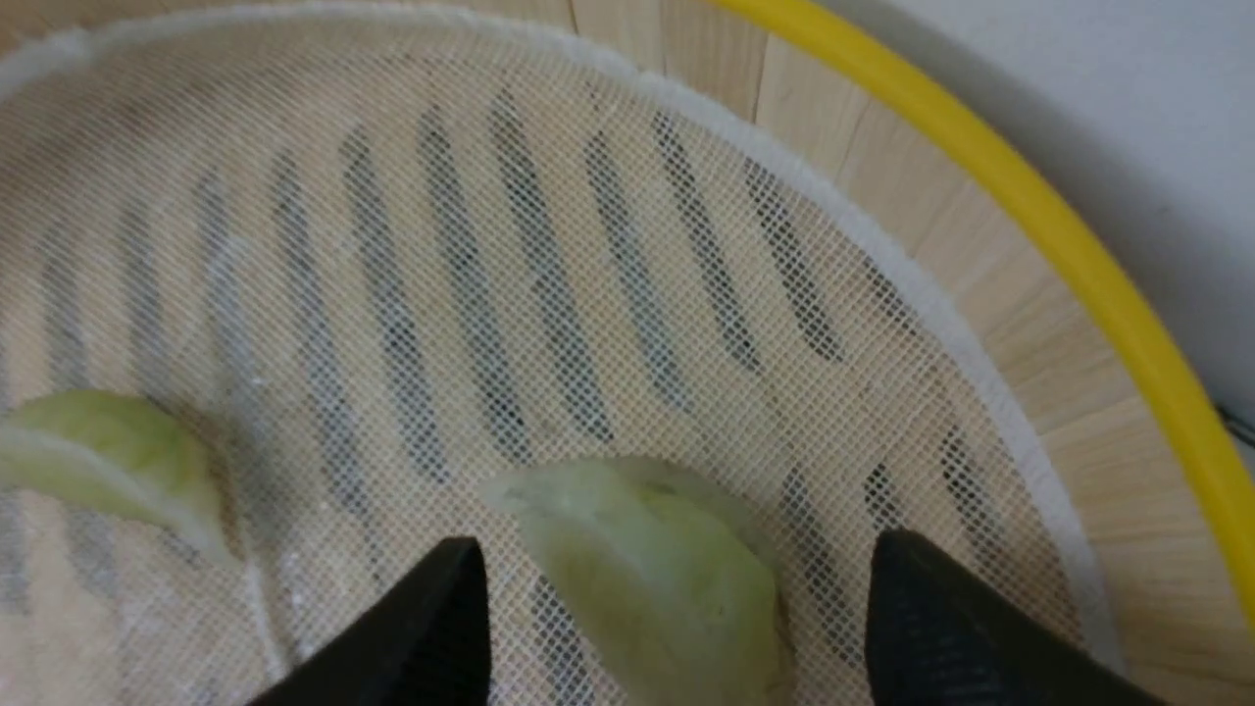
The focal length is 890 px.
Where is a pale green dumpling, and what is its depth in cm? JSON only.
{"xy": [647, 545], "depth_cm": 12.4}
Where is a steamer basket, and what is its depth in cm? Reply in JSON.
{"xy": [464, 243], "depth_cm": 14.9}
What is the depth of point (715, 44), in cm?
14.4
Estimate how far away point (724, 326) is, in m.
0.143
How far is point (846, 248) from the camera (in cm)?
14.4
